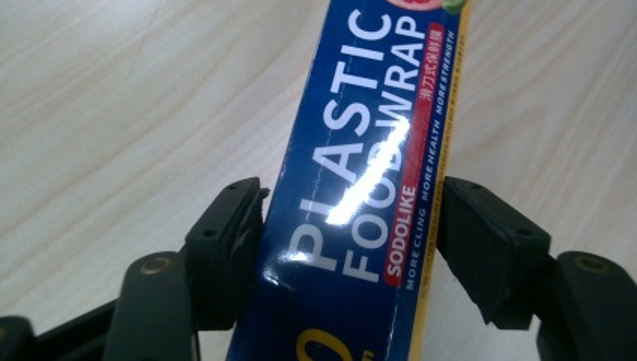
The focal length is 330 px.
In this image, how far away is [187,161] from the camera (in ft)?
0.466

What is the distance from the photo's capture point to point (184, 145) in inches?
5.66

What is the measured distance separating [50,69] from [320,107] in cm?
13.4

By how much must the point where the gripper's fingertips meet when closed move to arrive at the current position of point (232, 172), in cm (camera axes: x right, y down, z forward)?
(-4.8, -1.0, 3.1)

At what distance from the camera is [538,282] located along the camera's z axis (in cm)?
6.7

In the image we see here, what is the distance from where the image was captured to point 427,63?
96mm

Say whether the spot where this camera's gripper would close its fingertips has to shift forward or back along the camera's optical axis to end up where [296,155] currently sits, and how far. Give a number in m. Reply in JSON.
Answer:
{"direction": "back", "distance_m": 0.021}

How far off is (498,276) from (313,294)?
4.2 centimetres

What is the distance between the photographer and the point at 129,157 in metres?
0.140

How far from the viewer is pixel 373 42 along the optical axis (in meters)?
0.098

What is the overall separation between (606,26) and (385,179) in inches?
7.98

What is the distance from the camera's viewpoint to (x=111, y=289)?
12.7 centimetres

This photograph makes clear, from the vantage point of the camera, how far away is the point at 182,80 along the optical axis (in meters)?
0.151

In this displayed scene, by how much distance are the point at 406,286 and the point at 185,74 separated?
0.438ft

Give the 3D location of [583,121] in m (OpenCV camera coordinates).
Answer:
(0.142, -0.031, 0.172)

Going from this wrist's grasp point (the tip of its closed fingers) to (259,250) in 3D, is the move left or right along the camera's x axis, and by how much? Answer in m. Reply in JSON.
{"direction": "left", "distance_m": 0.026}

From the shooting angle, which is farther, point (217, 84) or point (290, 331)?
point (217, 84)

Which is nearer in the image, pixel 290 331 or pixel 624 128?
pixel 290 331

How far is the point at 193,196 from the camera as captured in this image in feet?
0.456

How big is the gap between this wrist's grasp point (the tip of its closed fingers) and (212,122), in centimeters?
7.5

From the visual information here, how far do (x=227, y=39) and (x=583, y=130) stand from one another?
19.0 centimetres

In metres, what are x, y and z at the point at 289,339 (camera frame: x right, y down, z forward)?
(-0.007, 0.038, 0.078)

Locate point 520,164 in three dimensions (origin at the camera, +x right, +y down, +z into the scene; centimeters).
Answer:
(10.1, -0.8, 16.1)

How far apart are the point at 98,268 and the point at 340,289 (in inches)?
4.13

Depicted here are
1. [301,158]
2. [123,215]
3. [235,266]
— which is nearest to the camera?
[235,266]

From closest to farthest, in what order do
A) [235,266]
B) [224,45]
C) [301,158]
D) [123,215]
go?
[235,266] < [301,158] < [123,215] < [224,45]

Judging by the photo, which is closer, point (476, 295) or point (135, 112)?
point (476, 295)
